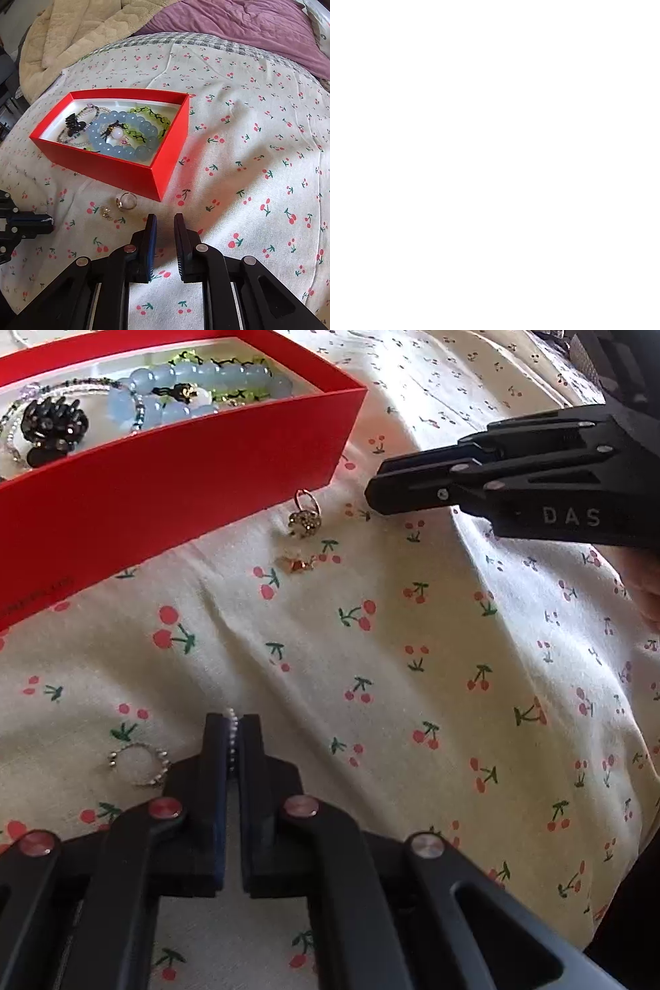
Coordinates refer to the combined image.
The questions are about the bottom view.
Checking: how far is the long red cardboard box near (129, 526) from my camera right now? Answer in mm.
The depth is 115 mm.

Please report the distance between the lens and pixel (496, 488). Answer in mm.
Its depth is about 121 mm.

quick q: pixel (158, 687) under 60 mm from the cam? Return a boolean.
False

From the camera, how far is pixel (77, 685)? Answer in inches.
That's 4.3 in.

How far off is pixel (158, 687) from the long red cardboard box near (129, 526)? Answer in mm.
It comes to 54 mm.

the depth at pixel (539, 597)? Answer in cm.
20.7 cm or so.

